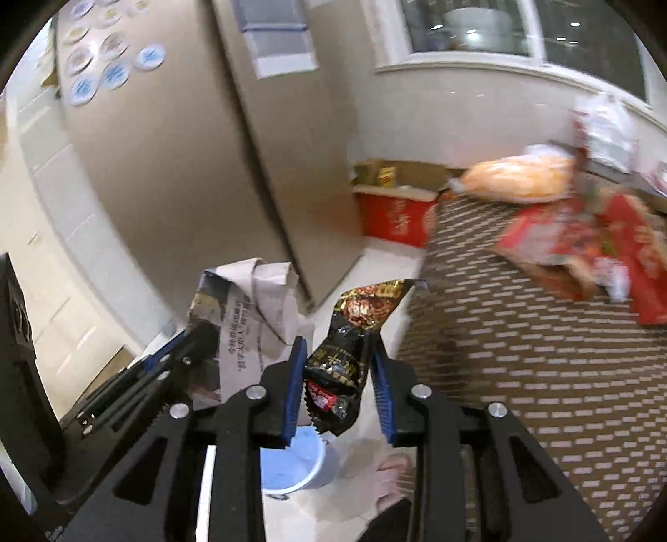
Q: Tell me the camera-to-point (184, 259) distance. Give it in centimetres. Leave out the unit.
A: 59.2
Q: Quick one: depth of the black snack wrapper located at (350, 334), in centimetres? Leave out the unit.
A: 11.6
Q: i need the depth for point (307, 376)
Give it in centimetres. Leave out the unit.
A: 10.2
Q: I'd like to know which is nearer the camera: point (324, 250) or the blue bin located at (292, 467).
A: blue bin located at (292, 467)
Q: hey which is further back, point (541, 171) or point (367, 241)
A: point (367, 241)
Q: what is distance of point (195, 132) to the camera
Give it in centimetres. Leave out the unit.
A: 50.0
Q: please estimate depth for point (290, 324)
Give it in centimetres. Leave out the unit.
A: 20.3
